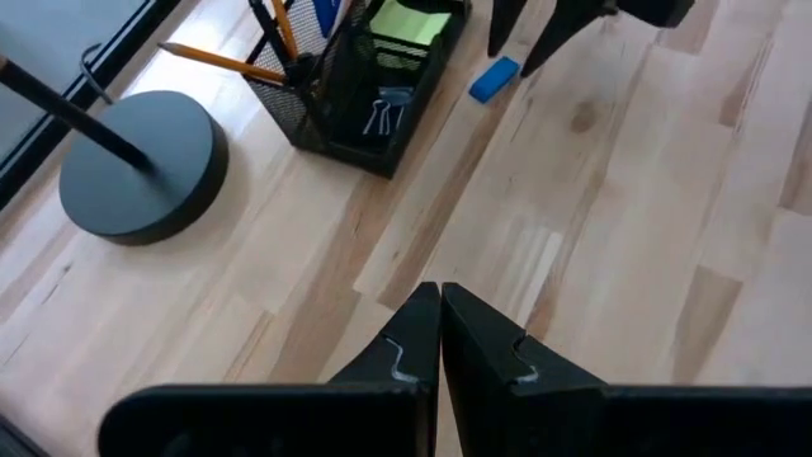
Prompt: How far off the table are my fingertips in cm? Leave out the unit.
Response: 20.6

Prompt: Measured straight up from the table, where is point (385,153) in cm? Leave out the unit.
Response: 2.4

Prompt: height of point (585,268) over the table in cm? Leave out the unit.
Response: 0.0

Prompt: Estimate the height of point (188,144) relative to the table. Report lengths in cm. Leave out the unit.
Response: 2.4

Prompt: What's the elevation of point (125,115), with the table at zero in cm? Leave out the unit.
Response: 2.3

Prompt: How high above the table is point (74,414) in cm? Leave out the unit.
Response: 0.0

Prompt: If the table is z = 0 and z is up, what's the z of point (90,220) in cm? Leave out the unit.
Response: 2.5

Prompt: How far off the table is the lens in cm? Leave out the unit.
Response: 31.6

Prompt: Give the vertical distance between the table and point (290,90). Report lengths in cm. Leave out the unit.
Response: 8.9

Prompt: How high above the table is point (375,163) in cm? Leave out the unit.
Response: 1.6

